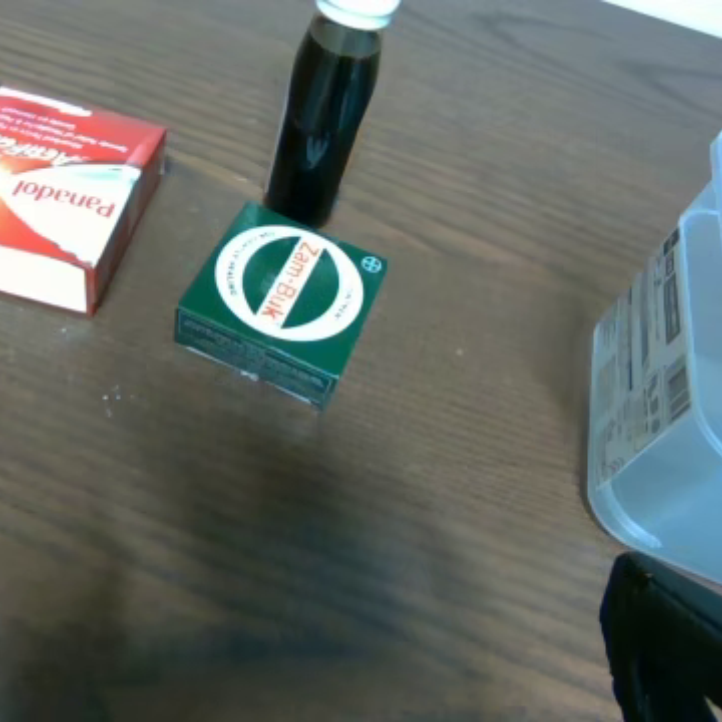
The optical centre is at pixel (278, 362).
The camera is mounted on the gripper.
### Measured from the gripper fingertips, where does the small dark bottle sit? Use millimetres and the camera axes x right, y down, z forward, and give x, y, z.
(22, -143, 138)

